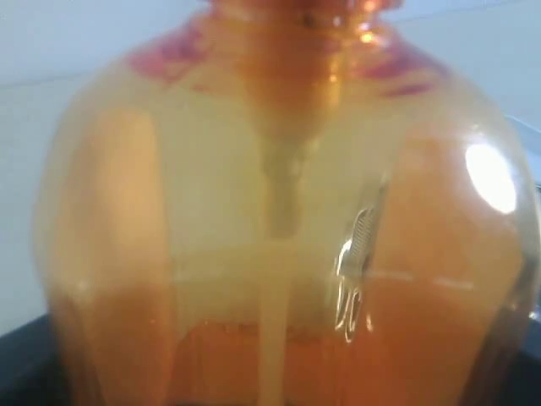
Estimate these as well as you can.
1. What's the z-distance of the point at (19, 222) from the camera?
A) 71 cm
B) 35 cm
B
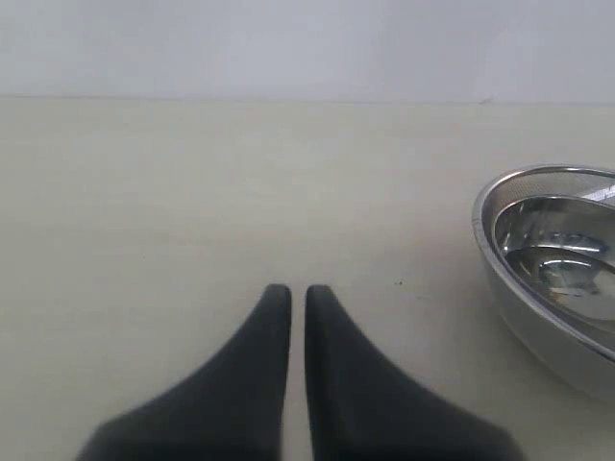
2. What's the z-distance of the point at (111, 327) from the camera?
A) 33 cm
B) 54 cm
A
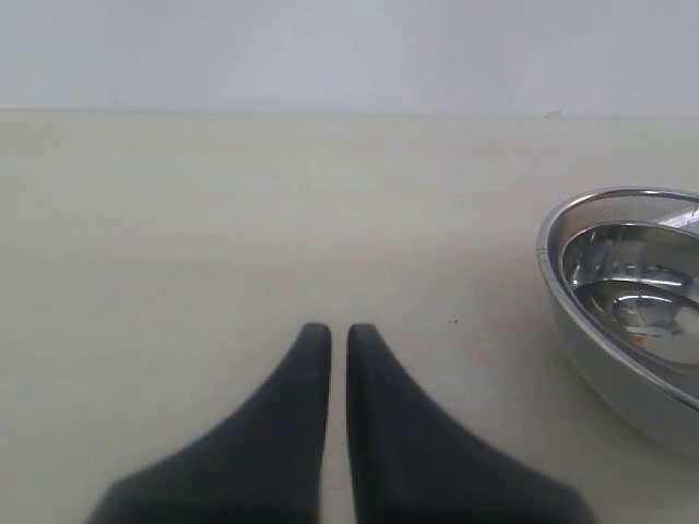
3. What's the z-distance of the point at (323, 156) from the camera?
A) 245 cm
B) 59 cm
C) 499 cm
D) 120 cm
B
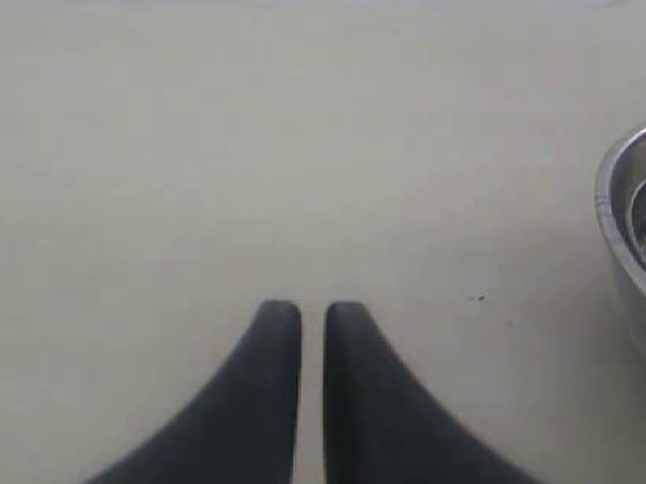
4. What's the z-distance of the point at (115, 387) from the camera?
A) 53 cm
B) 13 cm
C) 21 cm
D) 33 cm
D
